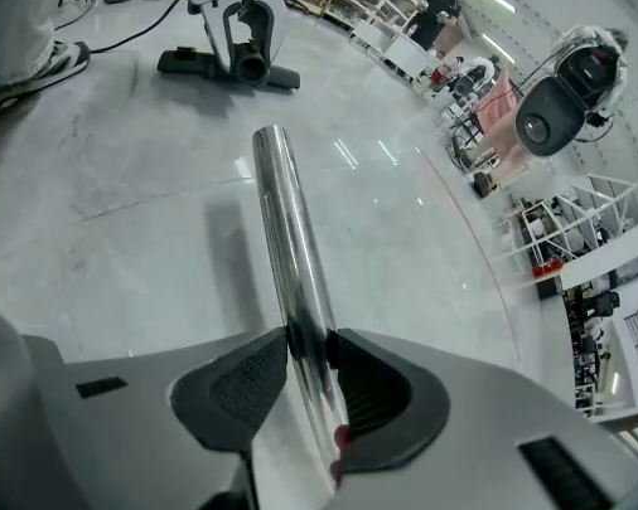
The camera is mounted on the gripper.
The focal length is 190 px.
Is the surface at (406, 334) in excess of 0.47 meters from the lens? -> No
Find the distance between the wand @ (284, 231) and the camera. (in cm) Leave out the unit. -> 11.2
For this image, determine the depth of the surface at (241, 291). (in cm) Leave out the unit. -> 16.3
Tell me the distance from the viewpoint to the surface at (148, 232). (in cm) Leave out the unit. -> 13.3
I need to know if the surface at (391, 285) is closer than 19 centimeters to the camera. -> No
